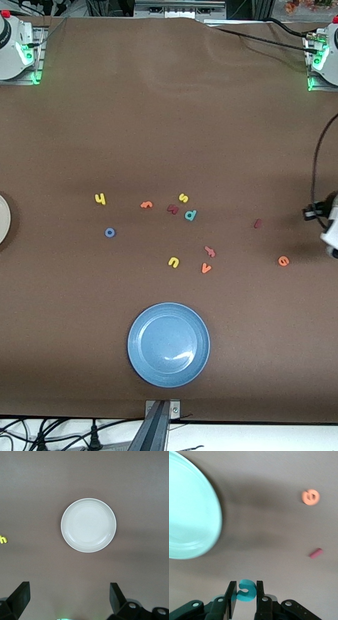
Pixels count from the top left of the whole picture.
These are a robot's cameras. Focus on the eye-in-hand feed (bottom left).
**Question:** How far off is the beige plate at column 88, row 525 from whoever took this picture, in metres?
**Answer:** 0.510

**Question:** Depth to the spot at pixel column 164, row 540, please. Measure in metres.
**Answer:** 0.531

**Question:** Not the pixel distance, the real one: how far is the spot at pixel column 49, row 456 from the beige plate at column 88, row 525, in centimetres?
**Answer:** 27.0

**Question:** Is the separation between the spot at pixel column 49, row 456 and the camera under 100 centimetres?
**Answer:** yes

